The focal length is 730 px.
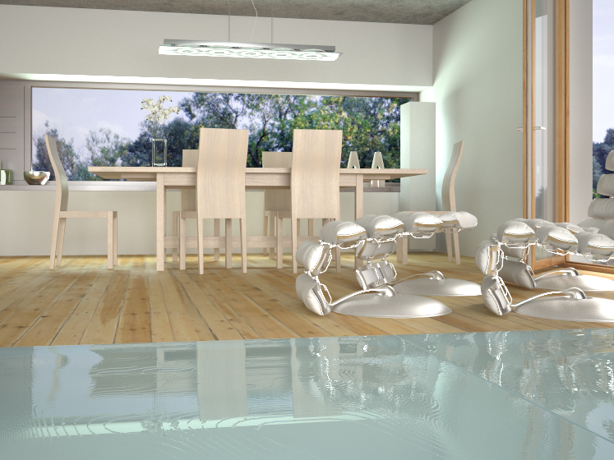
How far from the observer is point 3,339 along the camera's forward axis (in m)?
2.47

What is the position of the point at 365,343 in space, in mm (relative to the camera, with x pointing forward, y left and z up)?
(2449, -193, -379)

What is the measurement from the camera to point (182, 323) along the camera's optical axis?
286cm

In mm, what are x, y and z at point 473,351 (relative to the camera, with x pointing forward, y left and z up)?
(2324, -519, -382)

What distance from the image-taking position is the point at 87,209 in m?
7.14

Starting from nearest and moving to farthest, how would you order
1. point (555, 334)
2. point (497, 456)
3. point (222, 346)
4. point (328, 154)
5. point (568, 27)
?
point (497, 456) → point (222, 346) → point (555, 334) → point (328, 154) → point (568, 27)

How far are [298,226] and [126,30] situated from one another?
103 inches

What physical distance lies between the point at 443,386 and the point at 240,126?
6.30 m

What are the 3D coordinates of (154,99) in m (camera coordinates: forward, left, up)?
(7.67, 1.62, 1.39)

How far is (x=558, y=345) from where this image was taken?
245 cm

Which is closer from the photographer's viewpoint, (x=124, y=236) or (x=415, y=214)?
(x=415, y=214)

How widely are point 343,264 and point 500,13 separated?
8.60ft

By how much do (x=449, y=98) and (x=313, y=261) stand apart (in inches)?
195

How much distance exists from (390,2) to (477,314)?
4602 mm

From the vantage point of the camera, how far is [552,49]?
552 centimetres

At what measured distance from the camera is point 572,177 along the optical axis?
5875 mm

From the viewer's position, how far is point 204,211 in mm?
5069

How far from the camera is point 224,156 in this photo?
5089mm

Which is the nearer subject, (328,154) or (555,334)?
(555,334)

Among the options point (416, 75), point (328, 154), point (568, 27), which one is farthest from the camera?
point (416, 75)

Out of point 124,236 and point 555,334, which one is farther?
point 124,236

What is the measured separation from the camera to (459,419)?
5.18 ft

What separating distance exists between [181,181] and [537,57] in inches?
105
